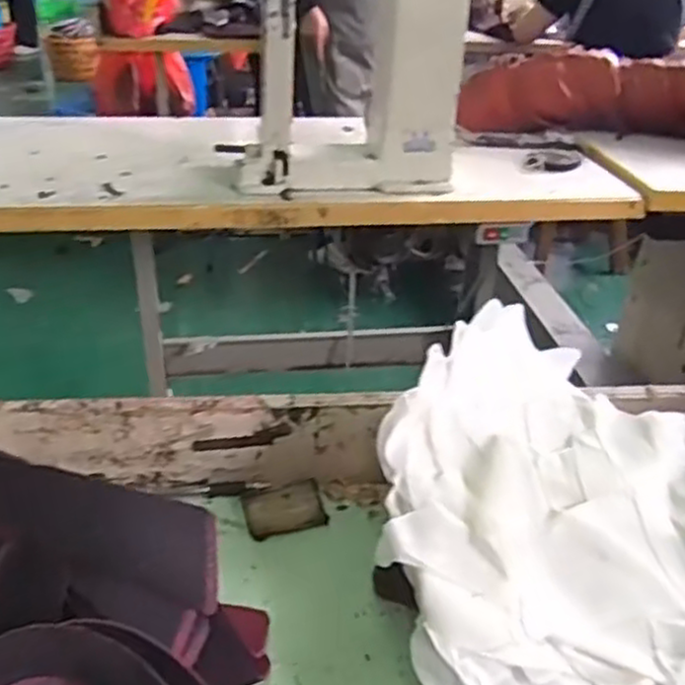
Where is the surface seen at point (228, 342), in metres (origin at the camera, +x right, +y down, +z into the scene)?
(-0.288, 0.001, 1.871)

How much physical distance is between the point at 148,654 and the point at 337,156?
1082 mm

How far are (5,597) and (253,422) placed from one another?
0.225 metres

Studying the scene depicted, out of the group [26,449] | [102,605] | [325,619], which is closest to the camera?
[102,605]

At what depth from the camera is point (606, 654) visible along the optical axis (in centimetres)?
44.5

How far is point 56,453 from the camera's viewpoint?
0.581 metres

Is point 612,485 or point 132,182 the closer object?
point 612,485

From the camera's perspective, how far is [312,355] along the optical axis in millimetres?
1957

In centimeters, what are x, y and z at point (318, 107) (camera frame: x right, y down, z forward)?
(-8.7, -83.8, 265.1)

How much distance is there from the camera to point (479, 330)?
565mm

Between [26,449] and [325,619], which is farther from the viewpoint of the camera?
[26,449]

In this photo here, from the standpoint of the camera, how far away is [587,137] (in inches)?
67.92

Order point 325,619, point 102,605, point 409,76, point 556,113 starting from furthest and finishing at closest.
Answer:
point 556,113 → point 409,76 → point 325,619 → point 102,605

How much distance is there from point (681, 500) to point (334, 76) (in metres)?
2.325

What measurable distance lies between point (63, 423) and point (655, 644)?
432 millimetres

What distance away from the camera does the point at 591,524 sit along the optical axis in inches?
19.77

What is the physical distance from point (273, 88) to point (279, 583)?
3.018 ft

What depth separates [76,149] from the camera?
1.421m

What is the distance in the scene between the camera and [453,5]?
4.030ft

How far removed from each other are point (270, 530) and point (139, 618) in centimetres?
16.5

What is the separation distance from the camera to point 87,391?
84.20 inches

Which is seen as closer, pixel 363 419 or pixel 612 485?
pixel 612 485

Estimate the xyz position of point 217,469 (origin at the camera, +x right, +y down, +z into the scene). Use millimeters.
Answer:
(-103, 105, 613)
